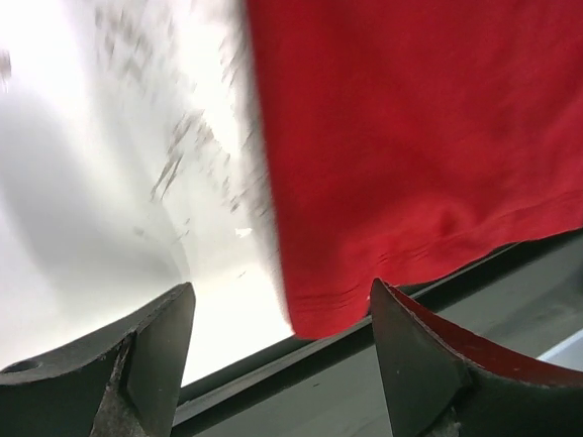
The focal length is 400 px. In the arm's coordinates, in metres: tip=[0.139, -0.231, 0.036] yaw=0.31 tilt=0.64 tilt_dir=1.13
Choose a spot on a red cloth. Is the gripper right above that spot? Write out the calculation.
Red cloth: at (432, 128)
Where the gripper would land: (254, 266)
Error right in the image: about 0.081 m
Error up in the image: about 0.053 m
Image right, in the arm's axes = (cos(yaw), sin(yaw)) = (cos(0.31), sin(0.31)) = (0.952, 0.305)
Image up, in the arm's axes = (-sin(yaw), cos(yaw)) = (-0.305, 0.952)
Move = error right * image right + error up * image up = 0.081 * (0.952, 0.305) + 0.053 * (-0.305, 0.952) = (0.061, 0.075) m
Target = tip + move = (0.139, -0.231) + (0.061, 0.075) = (0.200, -0.156) m
Distance to move = sqrt(0.061^2 + 0.075^2) = 0.097 m
Lined up (within 0.02 m)? 0.097 >= 0.02, so no
